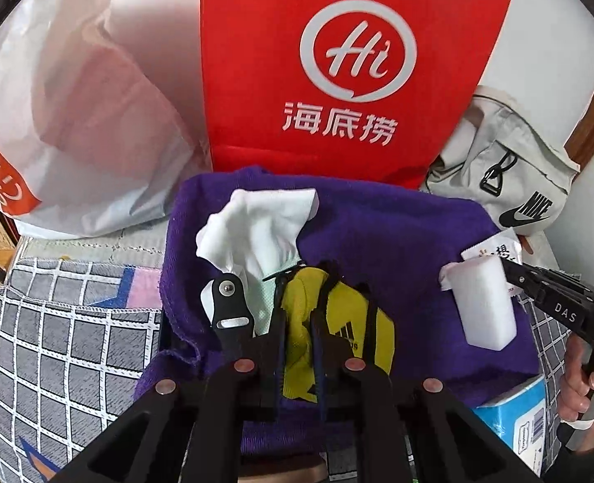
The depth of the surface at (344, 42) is 13.3 cm.
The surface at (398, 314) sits 20.0 cm from the camera.
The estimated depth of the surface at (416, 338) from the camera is 19.0 cm.
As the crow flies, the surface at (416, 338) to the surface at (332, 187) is 15.4 cm.
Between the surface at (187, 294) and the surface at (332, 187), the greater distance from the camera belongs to the surface at (332, 187).
